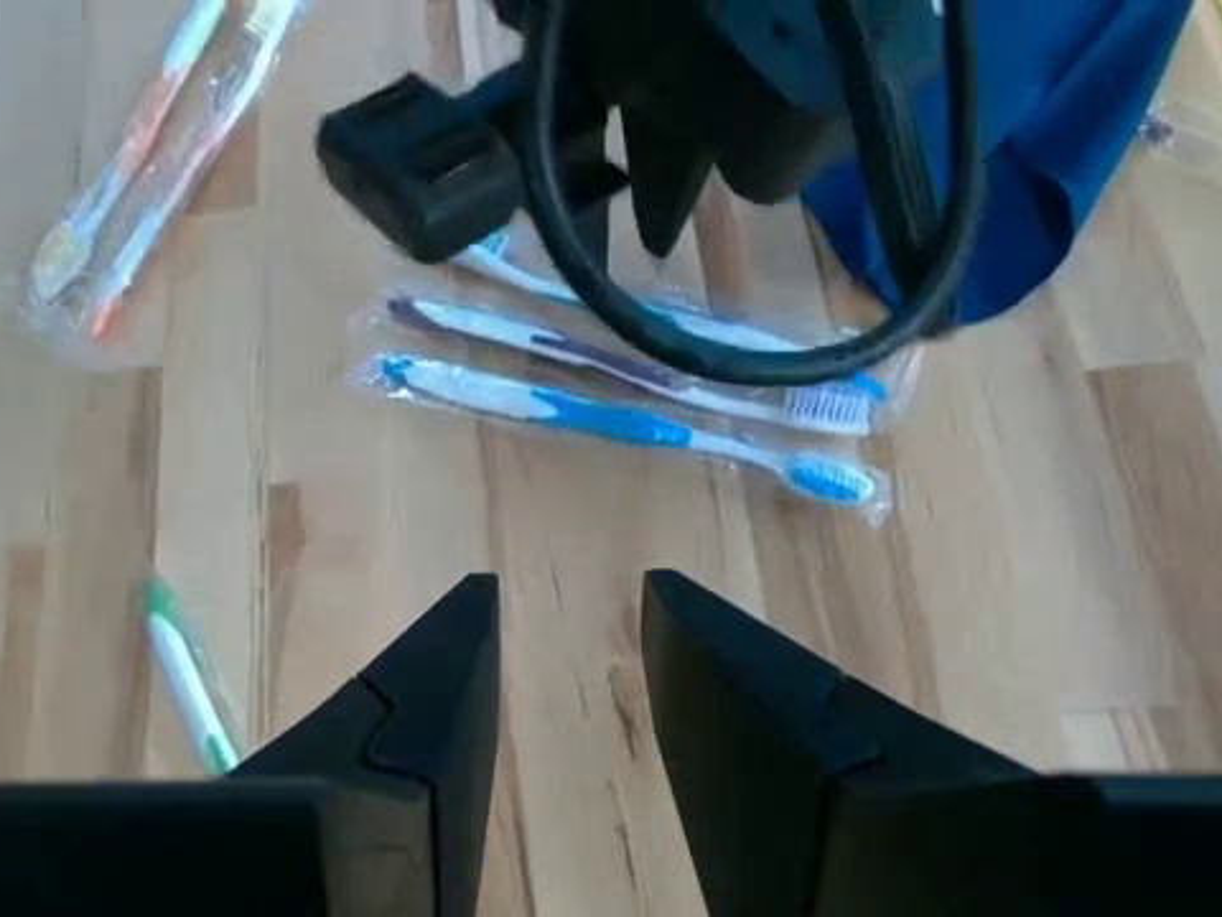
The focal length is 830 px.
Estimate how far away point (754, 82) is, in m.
0.188
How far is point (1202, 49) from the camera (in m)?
0.341
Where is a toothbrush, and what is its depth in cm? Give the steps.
Pixel: (831, 480)
Edges: (380, 367), (887, 494)
Apparent size = sqrt((887 - 380)^2 + (494 - 367)^2) = 523 px
Physical size ≈ 19.3 cm
Depth = focal length * physical size / apparent size = 830 * 19.3 / 523 = 30.6 cm
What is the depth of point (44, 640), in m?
0.302
